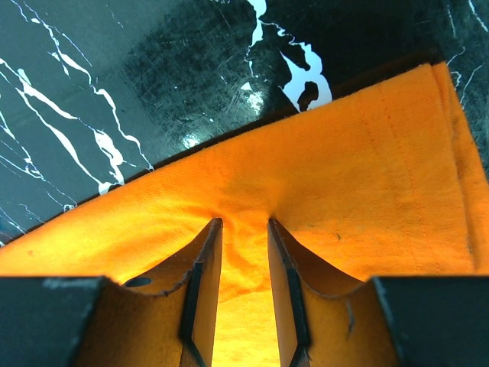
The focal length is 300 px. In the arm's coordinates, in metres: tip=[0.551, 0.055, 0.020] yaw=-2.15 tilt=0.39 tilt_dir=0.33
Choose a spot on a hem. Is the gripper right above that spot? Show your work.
Hem: at (459, 154)
Going straight down, the gripper lands at: (247, 218)
Offset right in the picture ≈ 0.078 m
Offset up in the picture ≈ 0.051 m
Picture right, in the arm's axes = (cos(yaw), sin(yaw)) = (cos(-2.15), sin(-2.15)) = (-0.547, -0.837)
Picture up, in the arm's axes = (-sin(yaw), cos(yaw)) = (0.837, -0.547)
Move = offset right * picture right + offset up * picture up = 0.078 * (-0.547, -0.837) + 0.051 * (0.837, -0.547) = (0.000, -0.093) m
Target = tip + move = (0.551, 0.055) + (0.000, -0.093) = (0.551, -0.038) m
Length of the move = sqrt(0.000^2 + (-0.093)^2) = 0.093 m
Lined up (within 0.02 m)? 0.093 >= 0.02, so no
